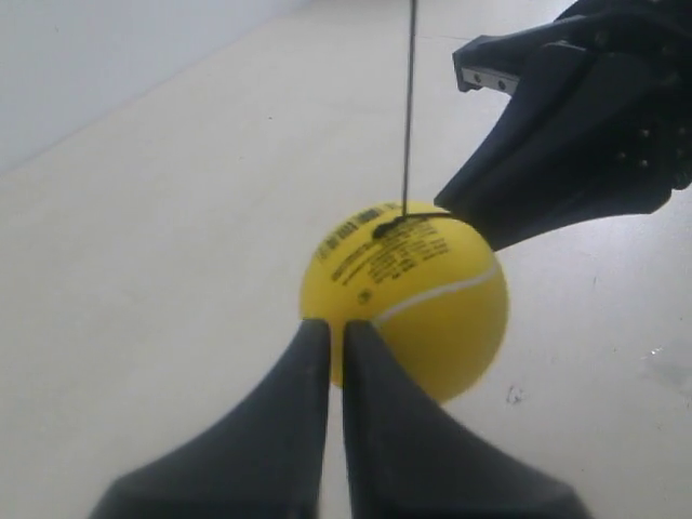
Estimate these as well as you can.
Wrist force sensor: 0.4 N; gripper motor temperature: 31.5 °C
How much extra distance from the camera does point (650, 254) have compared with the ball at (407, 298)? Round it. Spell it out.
Twenty-three centimetres
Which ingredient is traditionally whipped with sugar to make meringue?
Egg whites
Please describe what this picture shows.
A yellow ball with a curved white line and dark printed text is seen with a thin dark line above it, a black mechanical part to its right and two blurred dark gripper fingers in the foreground, against a pale surface.
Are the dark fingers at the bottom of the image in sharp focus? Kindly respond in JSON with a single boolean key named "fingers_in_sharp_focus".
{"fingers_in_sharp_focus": false}
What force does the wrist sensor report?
The wrist sensor reports a force of 0.4 N.
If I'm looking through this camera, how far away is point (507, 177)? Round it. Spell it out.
Sixteen centimetres
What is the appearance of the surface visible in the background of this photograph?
A plain, pale, off-white surface
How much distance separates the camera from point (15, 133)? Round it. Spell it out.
Fifty centimetres
